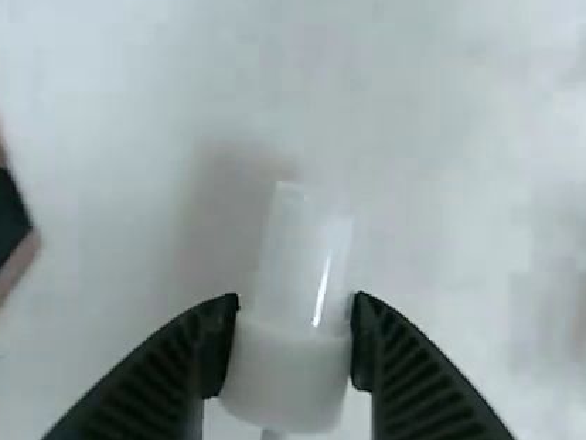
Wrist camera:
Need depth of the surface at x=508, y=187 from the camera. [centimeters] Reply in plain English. I'd estimate 13.6 centimetres.
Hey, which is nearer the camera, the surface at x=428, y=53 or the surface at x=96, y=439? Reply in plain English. I'd say the surface at x=96, y=439.
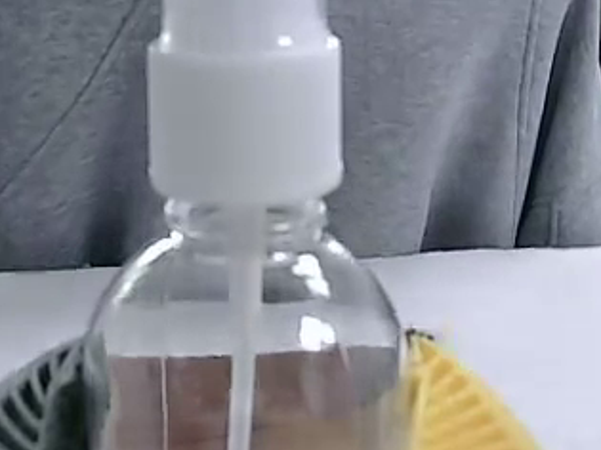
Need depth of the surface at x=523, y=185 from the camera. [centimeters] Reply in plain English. I'd estimate 58.3 centimetres.
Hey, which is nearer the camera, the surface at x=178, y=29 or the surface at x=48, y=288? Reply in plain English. I'd say the surface at x=178, y=29.
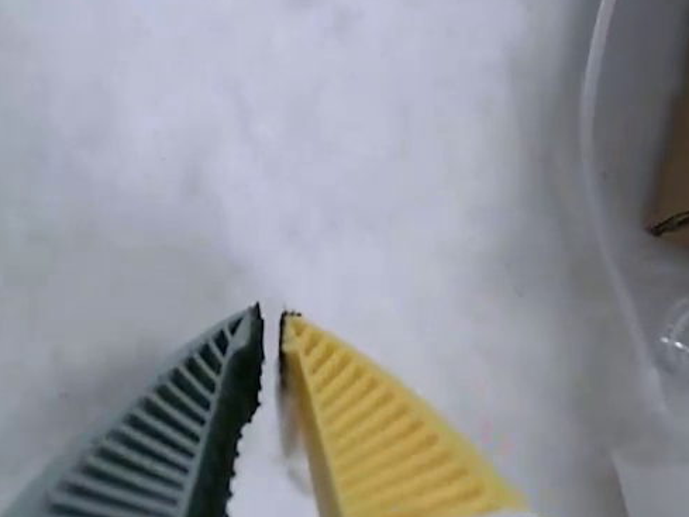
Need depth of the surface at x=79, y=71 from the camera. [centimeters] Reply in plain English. I'd estimate 15.6 centimetres.
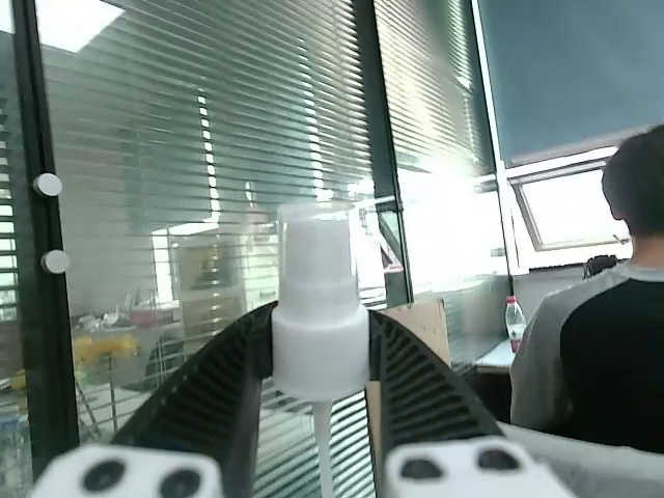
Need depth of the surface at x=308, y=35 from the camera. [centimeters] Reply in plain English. I'd estimate 114.6 centimetres.
